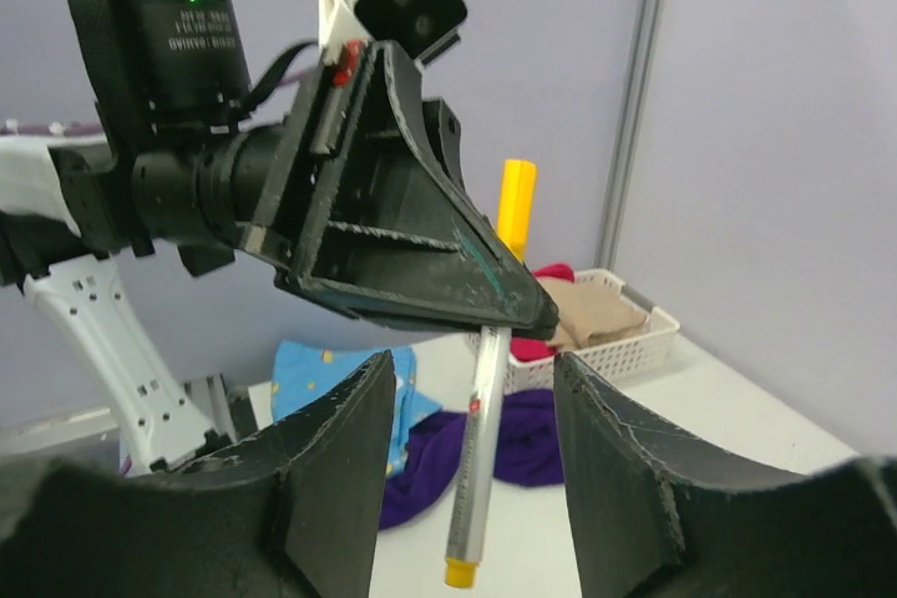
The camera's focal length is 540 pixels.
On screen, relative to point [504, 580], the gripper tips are higher.
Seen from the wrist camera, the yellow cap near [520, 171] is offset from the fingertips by 0.015 metres right.
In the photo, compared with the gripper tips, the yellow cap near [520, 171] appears higher.
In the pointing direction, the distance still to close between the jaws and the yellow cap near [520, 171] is 0.067 metres.
